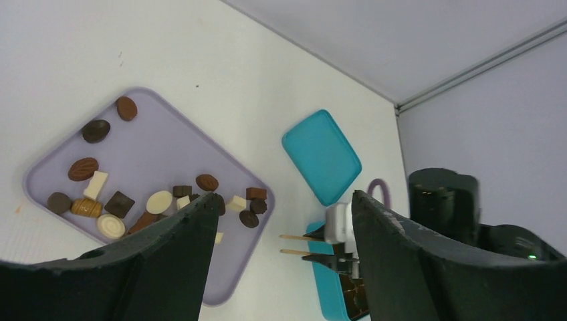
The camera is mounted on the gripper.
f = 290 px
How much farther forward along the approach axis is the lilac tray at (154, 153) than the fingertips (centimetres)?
About 20.5 cm, forward only.

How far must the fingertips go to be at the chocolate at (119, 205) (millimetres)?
Around 309 mm to the chocolate at (119, 205).

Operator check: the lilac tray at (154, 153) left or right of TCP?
For the lilac tray at (154, 153), it's left.

